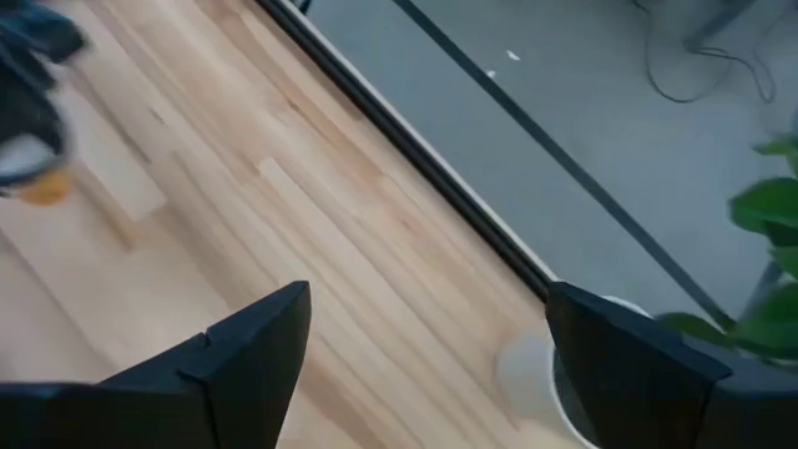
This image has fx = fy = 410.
Q1. I need to know whether the white pot at (x=536, y=376) is less than 5 inches from the hand's fingertips. Answer yes or no.
A1. No

